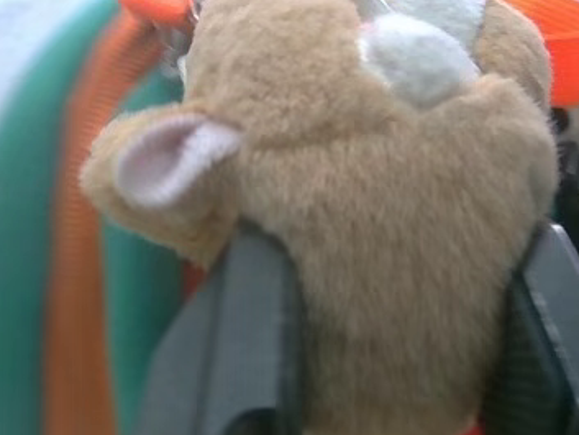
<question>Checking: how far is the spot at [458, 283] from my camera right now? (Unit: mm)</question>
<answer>71 mm</answer>
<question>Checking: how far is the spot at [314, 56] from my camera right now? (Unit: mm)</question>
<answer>82 mm</answer>
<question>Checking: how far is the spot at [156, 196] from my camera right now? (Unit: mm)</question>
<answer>85 mm</answer>
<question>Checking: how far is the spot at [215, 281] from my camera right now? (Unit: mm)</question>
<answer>73 mm</answer>
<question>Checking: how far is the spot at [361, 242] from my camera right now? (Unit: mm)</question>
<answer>71 mm</answer>
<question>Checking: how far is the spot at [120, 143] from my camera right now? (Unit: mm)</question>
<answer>87 mm</answer>
